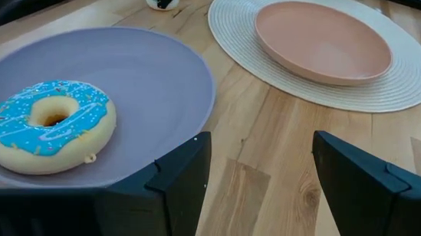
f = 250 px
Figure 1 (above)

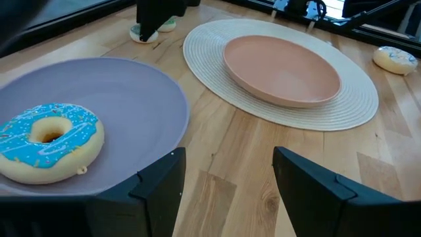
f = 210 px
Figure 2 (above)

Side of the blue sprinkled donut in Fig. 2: left.
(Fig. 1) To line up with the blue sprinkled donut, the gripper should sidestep left.
